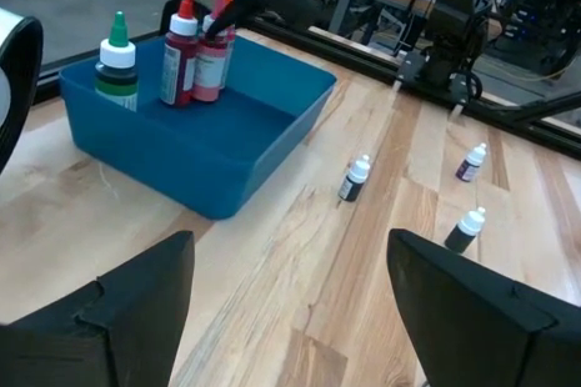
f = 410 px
Where is the green-topped bottle seen at (116, 66) left-right relative to the gripper fingers, and how far? Use m. Round it.
left 0.12 m
Project the fingertip-to-green-topped bottle seen at (116, 66) vector onto the approach axis: how long is it? Use m. Round it.
about 0.24 m
Need the vertical delta between the gripper's pointing axis and the green-topped bottle seen at (116, 66) in gripper coordinates. Use m. Round it.
up 0.03 m
